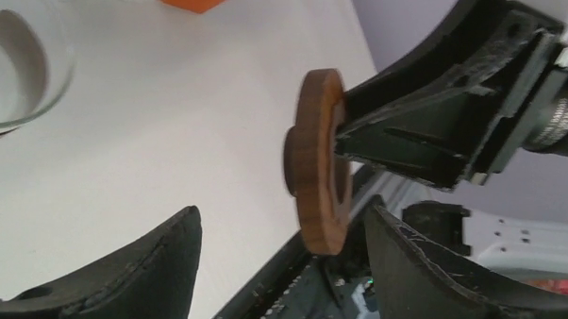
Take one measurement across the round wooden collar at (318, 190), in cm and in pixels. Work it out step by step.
Physical size ~ 8.7 cm
Endpoints: (309, 72), (324, 254)
Size in the image = sqrt((324 - 309)**2 + (254 - 72)**2) = 183 px
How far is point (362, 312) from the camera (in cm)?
56.2
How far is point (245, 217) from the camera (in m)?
0.427
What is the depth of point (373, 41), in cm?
77.1
